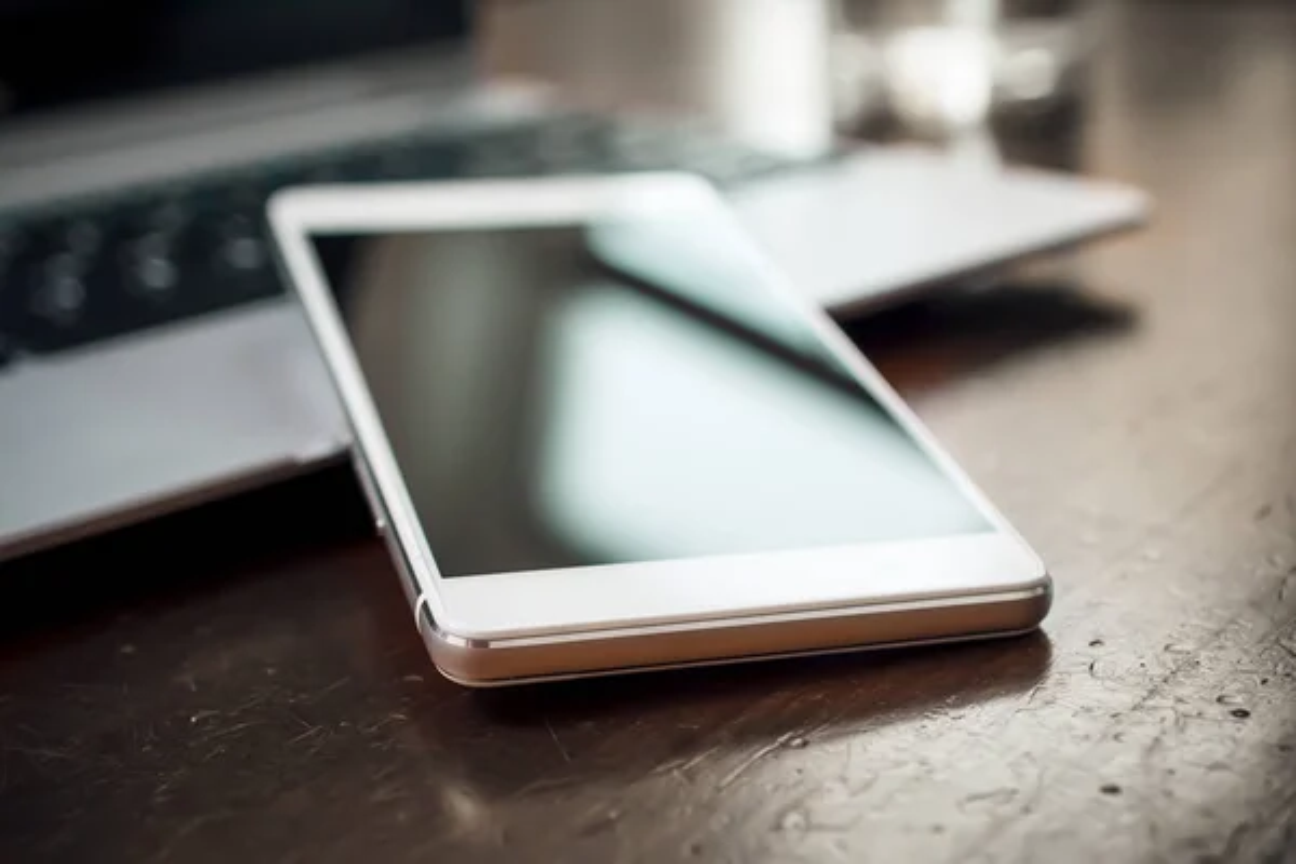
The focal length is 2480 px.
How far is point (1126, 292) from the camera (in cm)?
43.1
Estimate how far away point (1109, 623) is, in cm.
31.2
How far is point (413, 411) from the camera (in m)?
0.341
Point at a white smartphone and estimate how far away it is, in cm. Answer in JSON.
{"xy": [627, 435], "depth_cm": 34.3}
